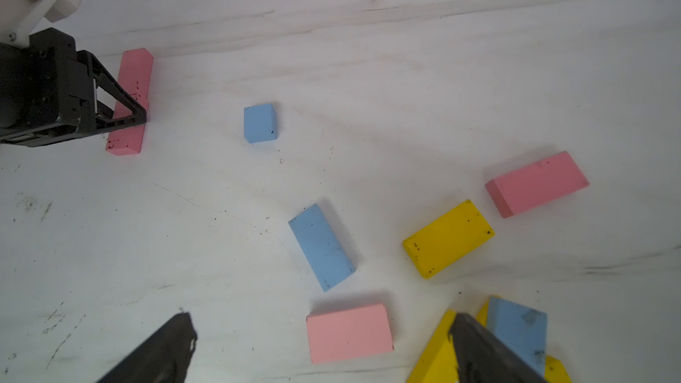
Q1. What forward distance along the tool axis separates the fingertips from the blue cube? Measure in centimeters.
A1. 19.1 cm

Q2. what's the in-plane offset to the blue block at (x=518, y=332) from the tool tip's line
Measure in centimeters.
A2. right 12.4 cm and down 6.6 cm

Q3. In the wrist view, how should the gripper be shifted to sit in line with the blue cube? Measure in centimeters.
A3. left 6.0 cm and up 1.9 cm

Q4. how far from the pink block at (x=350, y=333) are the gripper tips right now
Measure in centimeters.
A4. 11.4 cm

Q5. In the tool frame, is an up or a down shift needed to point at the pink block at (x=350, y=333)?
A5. down

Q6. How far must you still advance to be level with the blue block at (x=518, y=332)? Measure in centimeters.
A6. 4.8 cm

